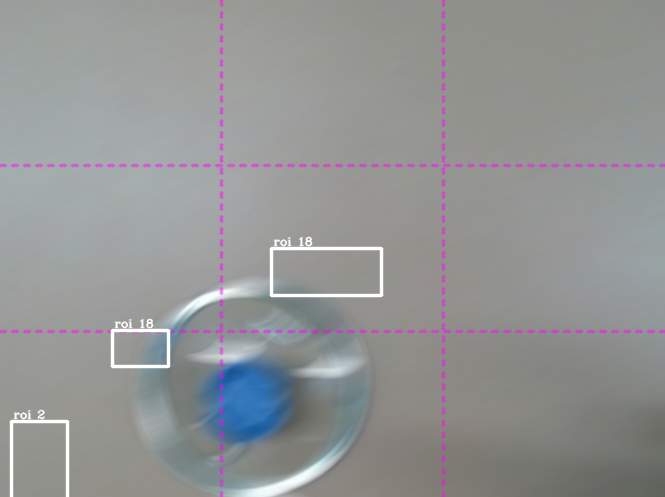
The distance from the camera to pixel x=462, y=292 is 58.8 cm.
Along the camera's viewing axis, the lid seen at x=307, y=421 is 58.6 cm out.
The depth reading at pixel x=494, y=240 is 58.9 cm.
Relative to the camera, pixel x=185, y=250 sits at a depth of 58.9 cm.
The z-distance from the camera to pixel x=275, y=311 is 58.7 cm.
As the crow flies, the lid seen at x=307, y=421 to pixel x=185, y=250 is 16.9 cm.
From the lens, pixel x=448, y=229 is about 58.9 cm away.
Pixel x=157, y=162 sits 59.0 cm from the camera.
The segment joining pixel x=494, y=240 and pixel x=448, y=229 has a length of 3.7 cm.
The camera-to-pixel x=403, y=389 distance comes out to 58.7 cm.
